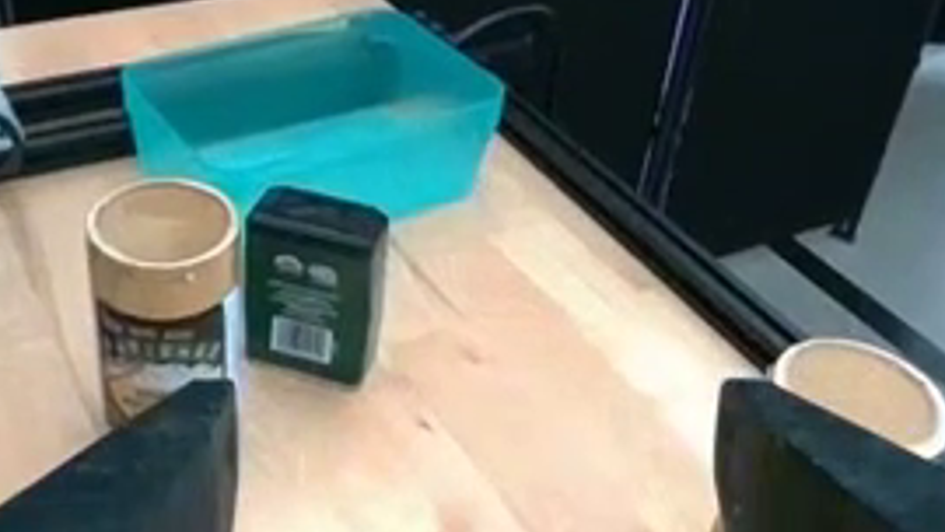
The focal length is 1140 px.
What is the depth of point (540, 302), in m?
0.578
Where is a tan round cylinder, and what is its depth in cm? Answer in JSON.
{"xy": [845, 376], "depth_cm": 38.4}
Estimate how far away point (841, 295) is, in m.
1.956
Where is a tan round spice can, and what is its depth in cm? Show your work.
Position in the image: (162, 222)
Edges: (96, 305), (236, 294)
Size in the image = sqrt((236 - 96)^2 + (305 - 294)^2) = 140 px
True size: about 5.2 cm
Depth = focal length * true size / size in the image = 1140 * 5.2 / 140 = 42.3 cm
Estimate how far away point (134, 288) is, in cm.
41.4
